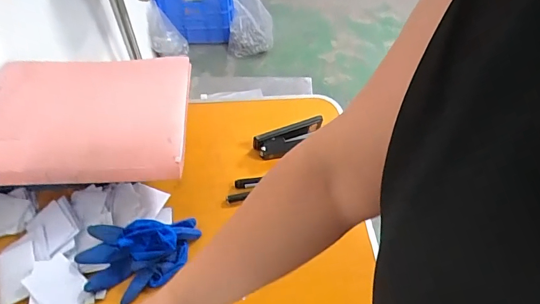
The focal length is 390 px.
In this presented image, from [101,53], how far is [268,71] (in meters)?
0.81

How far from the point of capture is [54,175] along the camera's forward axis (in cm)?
52.1

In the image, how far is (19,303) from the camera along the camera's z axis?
1.678 ft

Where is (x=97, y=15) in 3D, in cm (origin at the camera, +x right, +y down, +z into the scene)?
(-46.2, -36.5, 105.3)

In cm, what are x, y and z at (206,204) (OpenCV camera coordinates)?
(-10.0, 8.4, 62.1)

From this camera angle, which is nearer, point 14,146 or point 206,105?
point 14,146

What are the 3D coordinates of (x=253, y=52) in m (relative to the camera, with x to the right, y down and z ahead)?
(-0.077, -0.466, 1.821)

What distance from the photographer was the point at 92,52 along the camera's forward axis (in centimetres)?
119.4

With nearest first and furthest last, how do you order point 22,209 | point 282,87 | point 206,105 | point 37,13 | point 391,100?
point 391,100 → point 22,209 → point 206,105 → point 37,13 → point 282,87

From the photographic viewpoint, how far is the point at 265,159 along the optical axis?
0.66 metres

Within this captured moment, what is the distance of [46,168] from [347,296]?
44.0 cm

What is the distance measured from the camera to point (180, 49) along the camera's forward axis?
5.651 feet

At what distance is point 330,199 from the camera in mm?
337

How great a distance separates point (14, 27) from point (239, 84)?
0.78 metres

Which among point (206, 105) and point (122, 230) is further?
point (206, 105)

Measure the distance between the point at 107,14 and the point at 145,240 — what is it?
29.65 inches

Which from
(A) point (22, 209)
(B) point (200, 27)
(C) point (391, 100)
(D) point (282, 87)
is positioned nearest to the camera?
(C) point (391, 100)

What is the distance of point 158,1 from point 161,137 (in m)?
1.15

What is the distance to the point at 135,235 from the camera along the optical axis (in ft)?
1.76

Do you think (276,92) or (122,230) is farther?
(276,92)

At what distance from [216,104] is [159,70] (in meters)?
0.12

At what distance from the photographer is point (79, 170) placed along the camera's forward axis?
52.5 cm

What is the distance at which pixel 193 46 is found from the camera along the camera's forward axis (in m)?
1.77
